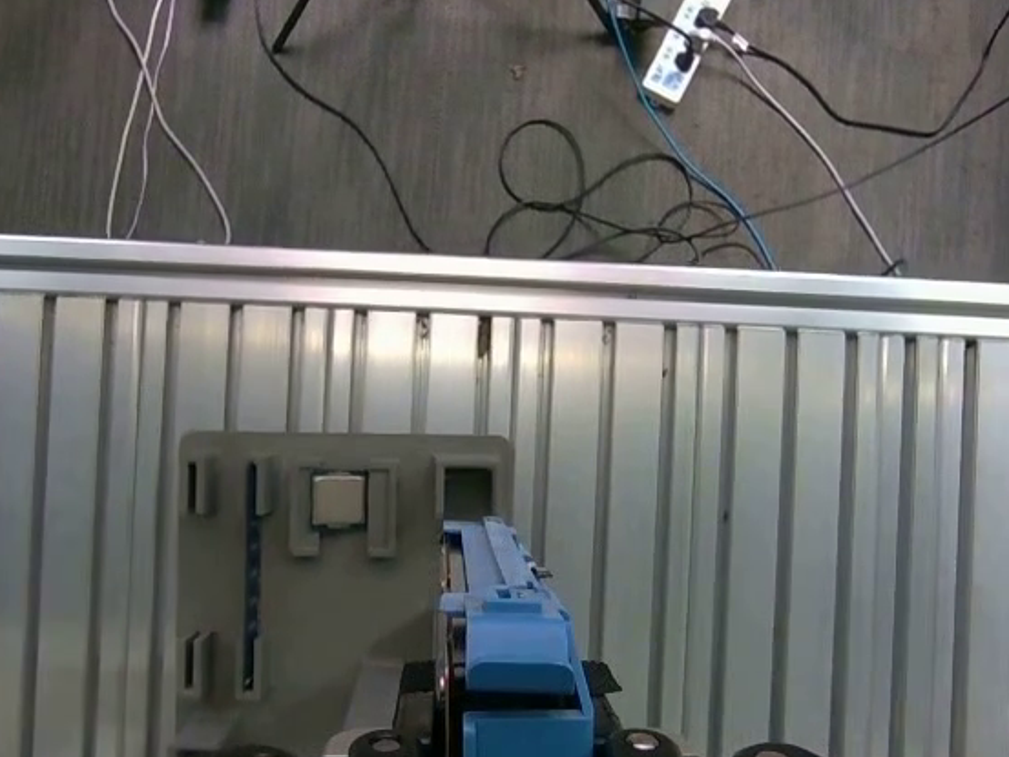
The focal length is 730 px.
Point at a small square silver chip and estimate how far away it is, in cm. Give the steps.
Location: (334, 500)
Endpoints: (338, 473), (338, 528)
Span in the image = 528 − 473 = 55 px
Actual span ≈ 3.4 cm
Depth = focal length × actual span ÷ span in the image = 730 × 3.4 ÷ 55 = 45.1 cm
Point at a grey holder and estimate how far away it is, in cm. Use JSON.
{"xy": [340, 575], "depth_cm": 45.2}
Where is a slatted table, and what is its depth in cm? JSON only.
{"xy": [787, 520], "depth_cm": 46.8}
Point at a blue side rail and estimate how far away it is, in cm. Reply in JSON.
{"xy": [519, 705], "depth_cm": 12.3}
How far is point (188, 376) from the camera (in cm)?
46.3
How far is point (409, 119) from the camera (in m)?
1.319
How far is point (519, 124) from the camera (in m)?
1.322
